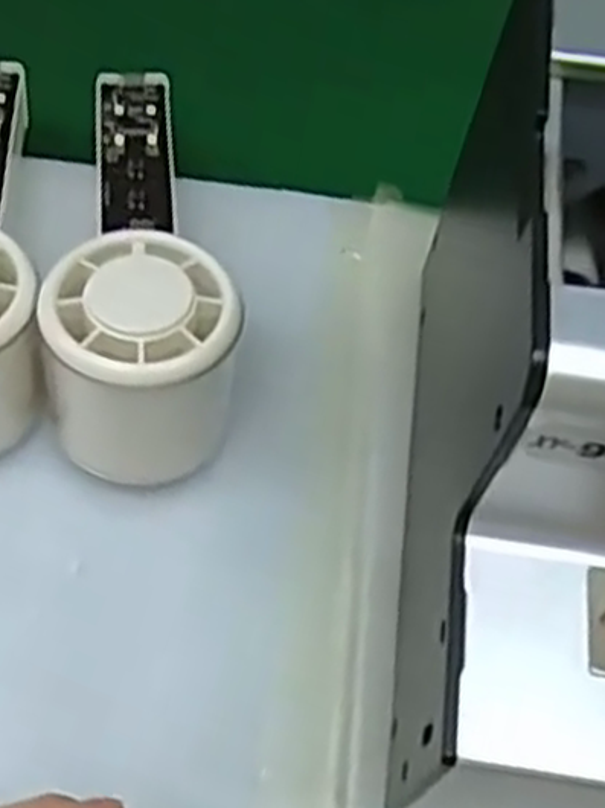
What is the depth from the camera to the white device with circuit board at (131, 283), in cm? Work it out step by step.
Edges: (141, 73), (138, 487)
True size across the view ≈ 13.3 cm
Size in the image = √((141 - 138)² + (487 - 73)²) = 414 px
Focal length ≈ 1100 px
Depth = focal length × true size / size in the image = 1100 × 13.3 / 414 = 35.3 cm
